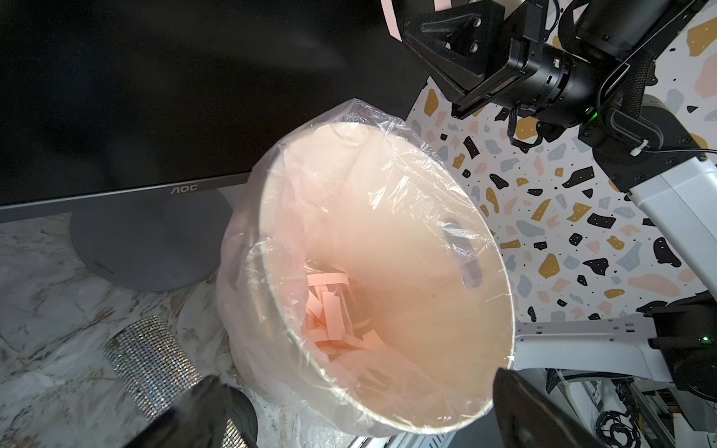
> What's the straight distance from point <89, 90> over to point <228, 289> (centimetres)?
Roughly 13.9cm
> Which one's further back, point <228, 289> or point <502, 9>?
Point <502, 9>
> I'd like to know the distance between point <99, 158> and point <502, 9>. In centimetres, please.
Roughly 33.7cm
